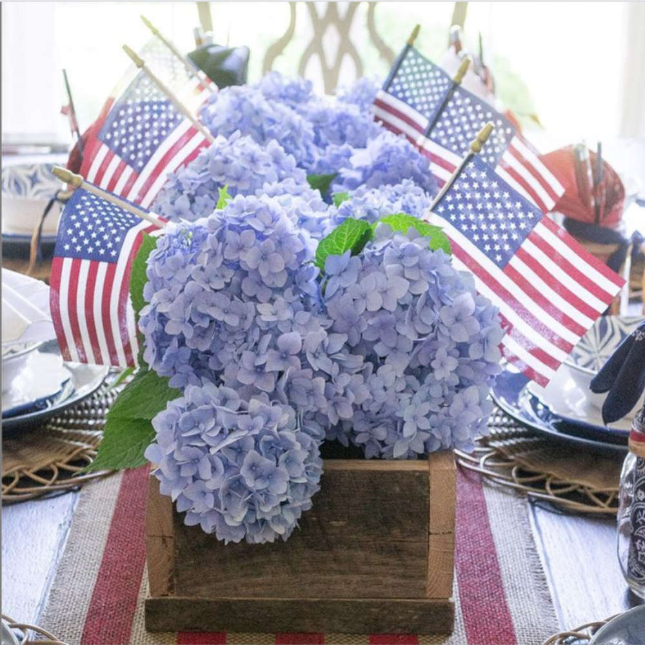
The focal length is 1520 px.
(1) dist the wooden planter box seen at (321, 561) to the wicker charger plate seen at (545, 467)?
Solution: About 247 millimetres
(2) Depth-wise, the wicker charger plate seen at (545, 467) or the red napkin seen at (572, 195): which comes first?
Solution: The wicker charger plate
